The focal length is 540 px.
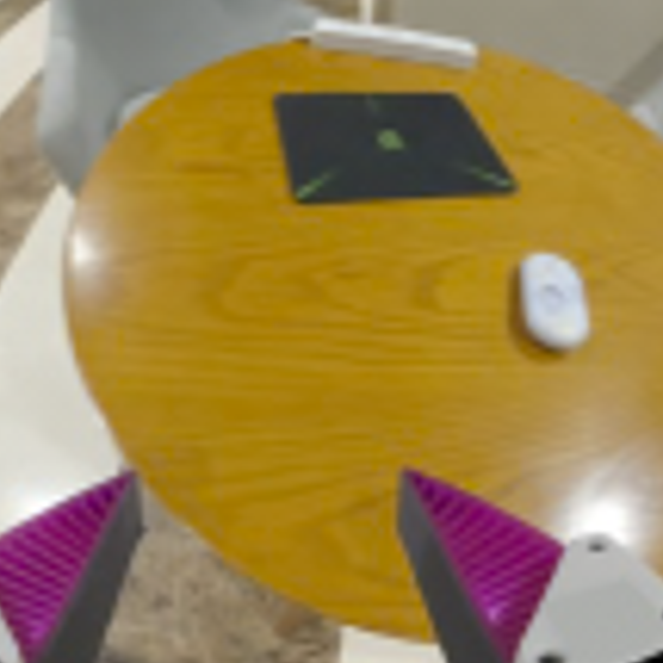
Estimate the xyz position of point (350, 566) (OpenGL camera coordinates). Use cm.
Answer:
(1.5, -15.0, -32.3)

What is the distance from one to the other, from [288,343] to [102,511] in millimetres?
289

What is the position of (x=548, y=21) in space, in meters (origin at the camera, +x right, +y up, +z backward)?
(0.539, 0.711, -1.059)

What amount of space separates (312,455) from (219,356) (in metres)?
0.104

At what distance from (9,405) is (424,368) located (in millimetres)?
1086

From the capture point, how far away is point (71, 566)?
103 mm

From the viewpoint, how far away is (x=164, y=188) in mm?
504

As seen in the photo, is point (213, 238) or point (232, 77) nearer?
point (213, 238)

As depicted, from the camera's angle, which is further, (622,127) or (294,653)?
(294,653)

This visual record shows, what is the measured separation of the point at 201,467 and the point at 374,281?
21.3 centimetres

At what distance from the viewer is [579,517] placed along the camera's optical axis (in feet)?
1.150

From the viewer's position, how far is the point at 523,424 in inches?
15.47

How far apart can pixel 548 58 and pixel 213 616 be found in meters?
1.449

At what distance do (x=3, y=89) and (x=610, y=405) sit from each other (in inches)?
100.02

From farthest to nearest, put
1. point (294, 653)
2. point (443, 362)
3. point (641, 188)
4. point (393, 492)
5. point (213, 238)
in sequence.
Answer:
point (294, 653) → point (641, 188) → point (213, 238) → point (443, 362) → point (393, 492)

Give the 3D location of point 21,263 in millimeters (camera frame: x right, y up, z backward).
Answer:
(-884, 182, -1368)

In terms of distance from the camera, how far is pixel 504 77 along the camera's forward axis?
71.9 cm

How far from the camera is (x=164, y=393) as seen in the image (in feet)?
1.242

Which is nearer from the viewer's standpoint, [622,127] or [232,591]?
[622,127]

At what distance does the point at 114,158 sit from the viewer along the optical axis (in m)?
0.526

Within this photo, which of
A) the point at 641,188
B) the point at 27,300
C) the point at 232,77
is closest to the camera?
the point at 641,188

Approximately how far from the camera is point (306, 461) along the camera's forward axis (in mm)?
361

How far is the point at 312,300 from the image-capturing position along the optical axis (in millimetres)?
442
